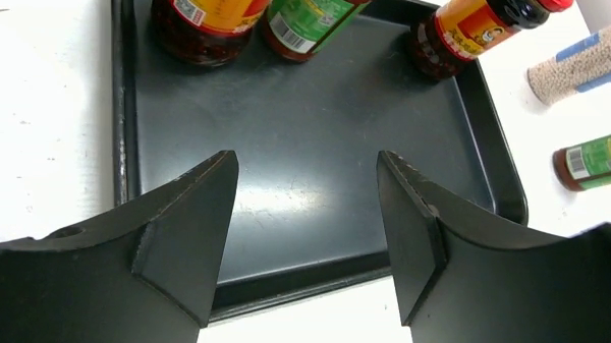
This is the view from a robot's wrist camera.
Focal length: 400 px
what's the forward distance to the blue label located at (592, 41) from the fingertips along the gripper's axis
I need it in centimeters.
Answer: 26.6 centimeters
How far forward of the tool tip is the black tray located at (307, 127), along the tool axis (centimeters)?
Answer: 10.1 centimeters
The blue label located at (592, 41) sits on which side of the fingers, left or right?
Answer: right
